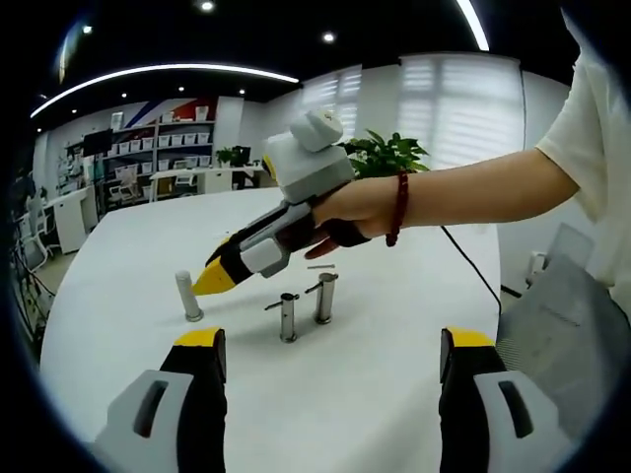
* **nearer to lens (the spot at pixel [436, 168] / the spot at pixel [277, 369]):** The spot at pixel [277, 369]
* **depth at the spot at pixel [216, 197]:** 83.9 centimetres
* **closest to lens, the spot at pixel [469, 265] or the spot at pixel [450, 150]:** The spot at pixel [469, 265]
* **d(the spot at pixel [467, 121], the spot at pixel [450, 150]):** 43.7 centimetres
